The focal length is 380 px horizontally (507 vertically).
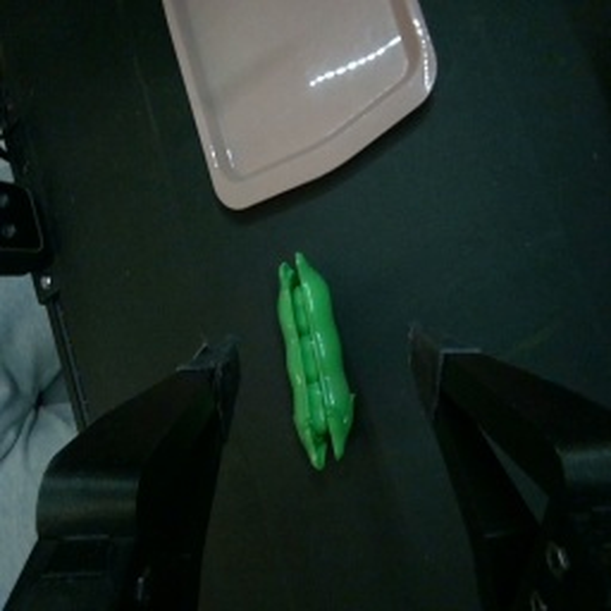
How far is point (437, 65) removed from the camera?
23.2 centimetres

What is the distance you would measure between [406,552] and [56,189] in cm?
32.4

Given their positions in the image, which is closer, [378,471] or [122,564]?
[122,564]

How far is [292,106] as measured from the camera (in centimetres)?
24.7

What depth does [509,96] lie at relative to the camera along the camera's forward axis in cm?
22.2

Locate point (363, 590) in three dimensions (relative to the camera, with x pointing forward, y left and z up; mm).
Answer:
(226, -34, -131)

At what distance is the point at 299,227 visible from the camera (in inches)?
9.77

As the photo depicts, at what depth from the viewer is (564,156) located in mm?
214

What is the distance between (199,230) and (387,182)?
0.13m

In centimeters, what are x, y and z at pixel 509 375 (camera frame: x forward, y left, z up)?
(9.9, -5.4, -1.4)

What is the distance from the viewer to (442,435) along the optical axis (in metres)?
0.12

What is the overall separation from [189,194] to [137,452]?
8.50 inches

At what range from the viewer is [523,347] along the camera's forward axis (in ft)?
0.70

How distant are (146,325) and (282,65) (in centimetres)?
16.6

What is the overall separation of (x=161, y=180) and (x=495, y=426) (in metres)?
0.26

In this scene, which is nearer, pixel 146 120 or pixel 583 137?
pixel 583 137

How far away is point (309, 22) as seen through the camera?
0.25m

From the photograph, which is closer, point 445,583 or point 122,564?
point 122,564

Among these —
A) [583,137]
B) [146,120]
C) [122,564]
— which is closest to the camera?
[122,564]

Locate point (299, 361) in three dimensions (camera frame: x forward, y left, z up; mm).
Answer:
(217, 5, -25)

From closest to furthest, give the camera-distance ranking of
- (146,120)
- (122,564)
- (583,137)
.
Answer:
1. (122,564)
2. (583,137)
3. (146,120)

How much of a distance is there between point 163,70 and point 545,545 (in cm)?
30.8

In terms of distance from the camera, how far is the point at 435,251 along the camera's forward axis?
0.749 feet
